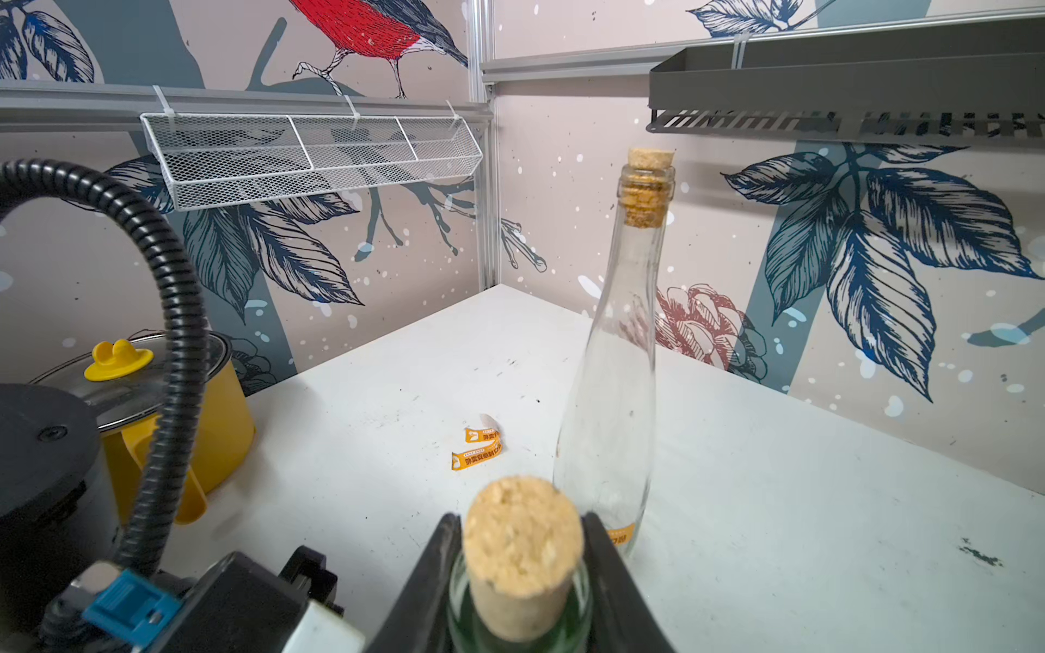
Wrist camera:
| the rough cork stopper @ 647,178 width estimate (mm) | 27 |
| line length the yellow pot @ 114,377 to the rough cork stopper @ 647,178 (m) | 0.495 |
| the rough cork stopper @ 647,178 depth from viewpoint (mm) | 187 |
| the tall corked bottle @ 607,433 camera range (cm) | 24.0 |
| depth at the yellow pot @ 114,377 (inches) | 13.8 |
